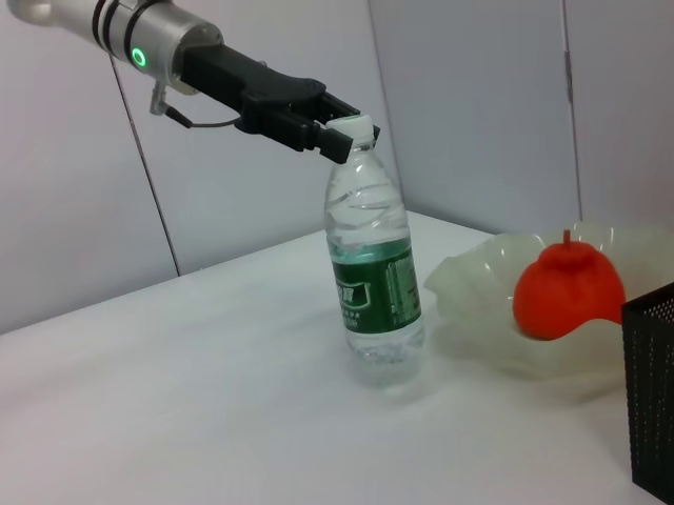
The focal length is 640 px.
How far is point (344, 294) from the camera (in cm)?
49.0
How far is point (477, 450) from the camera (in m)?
0.414
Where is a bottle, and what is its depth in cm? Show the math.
Location: (365, 215)
Edge pixels: (349, 118), (393, 383)
Size in the image = sqrt((393 - 349)^2 + (383 - 118)^2) = 269 px
Real size ≈ 21.4 cm
Distance = focal length * real size / size in the image = 640 * 21.4 / 269 = 50.9 cm
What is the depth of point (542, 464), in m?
0.391
